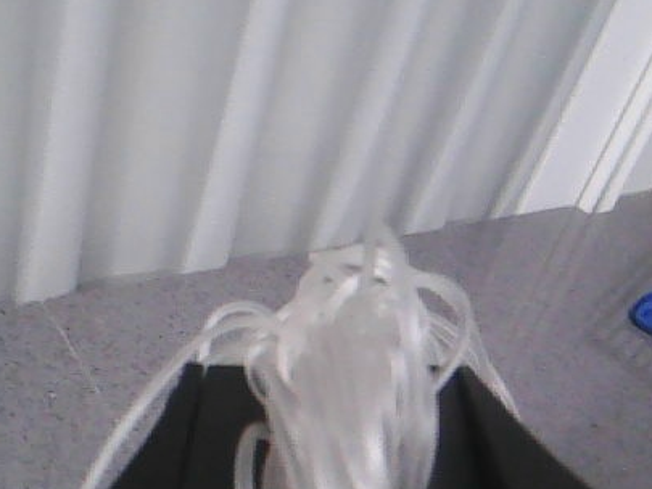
Q1. What's the distance to the point at x=324, y=464 from the camera position? A rough figure will do.
A1. 9 centimetres

Q2. How far away does the point at x=127, y=419 sit from the point where this was shot? A rough figure will do.
A2. 48 centimetres

Q3. What is the true 3D distance from the point at x=324, y=464 to the point at x=647, y=209? A rough figure will do.
A3. 107 centimetres

Q4. does the point at x=272, y=365 sit closer to the lens than the point at x=647, y=209 does
True or false?
A4. True

